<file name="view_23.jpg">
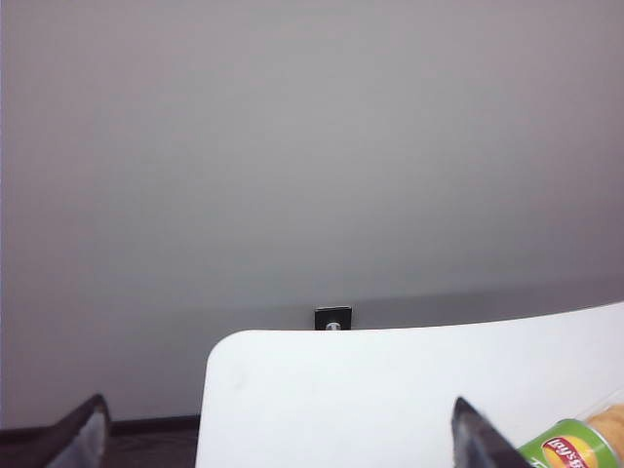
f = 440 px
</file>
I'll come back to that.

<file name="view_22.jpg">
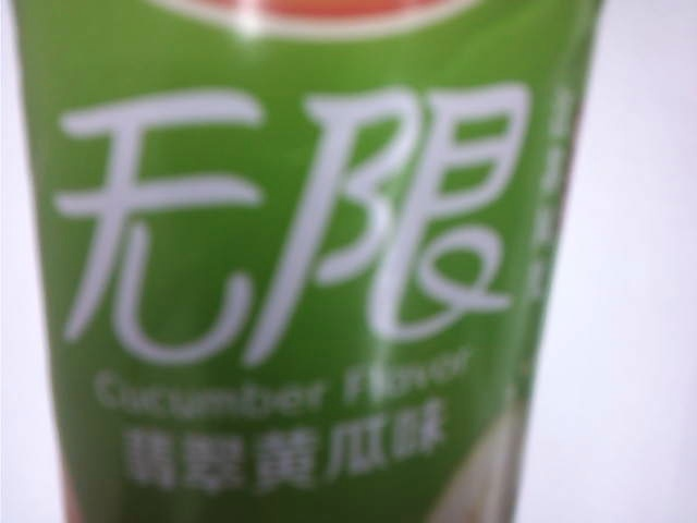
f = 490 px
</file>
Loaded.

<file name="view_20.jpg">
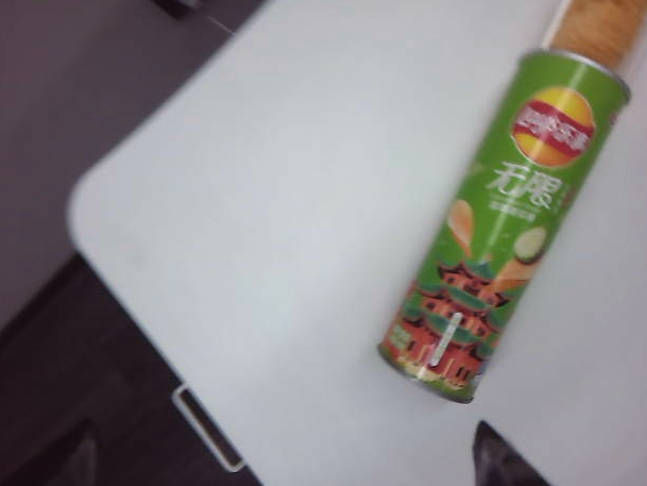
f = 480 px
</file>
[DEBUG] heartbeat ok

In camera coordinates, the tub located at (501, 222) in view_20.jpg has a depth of twenty-eight centimetres.
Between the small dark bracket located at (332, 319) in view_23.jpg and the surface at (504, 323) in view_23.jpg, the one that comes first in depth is the surface at (504, 323) in view_23.jpg.
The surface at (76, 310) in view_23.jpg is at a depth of ninety-four centimetres.
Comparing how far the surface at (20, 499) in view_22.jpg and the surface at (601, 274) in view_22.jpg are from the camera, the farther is the surface at (20, 499) in view_22.jpg.
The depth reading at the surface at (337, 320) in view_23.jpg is one hundred five centimetres.
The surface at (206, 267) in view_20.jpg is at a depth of forty centimetres.
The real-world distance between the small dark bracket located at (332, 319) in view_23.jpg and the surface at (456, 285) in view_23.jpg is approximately thirty centimetres.
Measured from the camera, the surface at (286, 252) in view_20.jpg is thirty-eight centimetres away.
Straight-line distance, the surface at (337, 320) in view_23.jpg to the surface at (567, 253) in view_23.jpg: fifty-four centimetres.
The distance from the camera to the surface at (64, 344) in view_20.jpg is one hundred twenty-five centimetres.
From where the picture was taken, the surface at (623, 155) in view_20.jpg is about thirty-two centimetres away.
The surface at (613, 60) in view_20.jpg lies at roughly twenty-eight centimetres from the camera.
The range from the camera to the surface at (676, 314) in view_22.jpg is twenty-five centimetres.
